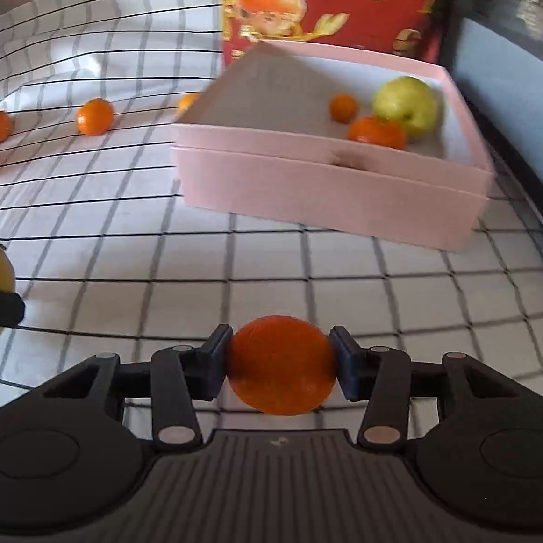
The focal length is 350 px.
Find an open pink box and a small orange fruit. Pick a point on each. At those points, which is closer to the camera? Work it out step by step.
Open pink box: at (323, 188), depth ≈ 20.7 cm
Small orange fruit: at (344, 107), depth ≈ 31.0 cm
Comparison: 20.7 < 31.0
Closer to the camera: open pink box
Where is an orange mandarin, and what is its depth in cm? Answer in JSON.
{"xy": [282, 366], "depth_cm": 10.7}
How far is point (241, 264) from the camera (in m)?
0.219
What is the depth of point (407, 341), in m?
0.185
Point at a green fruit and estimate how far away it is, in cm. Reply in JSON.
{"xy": [407, 106], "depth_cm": 27.2}
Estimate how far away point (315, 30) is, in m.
0.303
